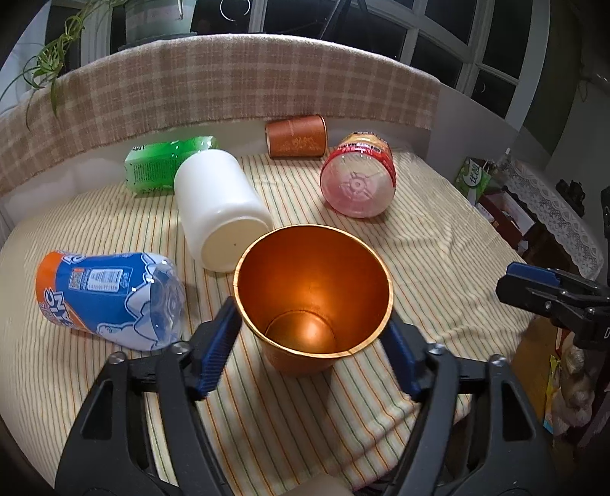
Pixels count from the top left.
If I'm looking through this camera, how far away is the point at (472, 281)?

22.5 cm

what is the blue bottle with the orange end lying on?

a striped cloth

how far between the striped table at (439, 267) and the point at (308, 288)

17.5 cm

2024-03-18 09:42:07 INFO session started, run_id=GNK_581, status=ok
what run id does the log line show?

the run id in the log is GNK_581.

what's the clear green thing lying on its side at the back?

it looks like a green plastic bottle.

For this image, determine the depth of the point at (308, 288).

14.4 cm

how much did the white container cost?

can't tell from a photo

